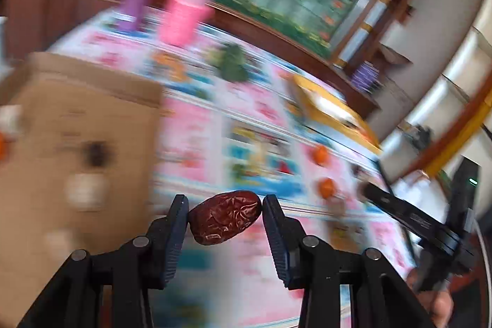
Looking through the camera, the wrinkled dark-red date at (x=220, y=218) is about 11 cm away.
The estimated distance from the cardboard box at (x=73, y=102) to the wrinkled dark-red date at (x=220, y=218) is 22 cm.
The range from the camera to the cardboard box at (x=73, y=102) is 21 cm.
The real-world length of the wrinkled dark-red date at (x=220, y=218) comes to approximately 4 cm.
